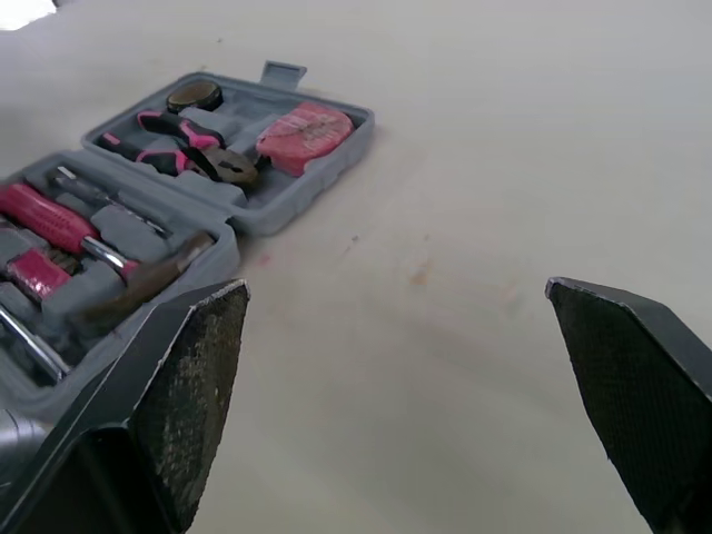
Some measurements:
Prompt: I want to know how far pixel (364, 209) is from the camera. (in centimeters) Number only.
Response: 25.1

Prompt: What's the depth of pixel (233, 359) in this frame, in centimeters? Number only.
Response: 9.0

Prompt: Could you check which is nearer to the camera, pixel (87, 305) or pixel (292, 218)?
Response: pixel (87, 305)

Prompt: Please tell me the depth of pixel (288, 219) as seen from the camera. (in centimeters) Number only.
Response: 24.7

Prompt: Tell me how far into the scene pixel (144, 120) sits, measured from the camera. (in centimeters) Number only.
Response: 33.4

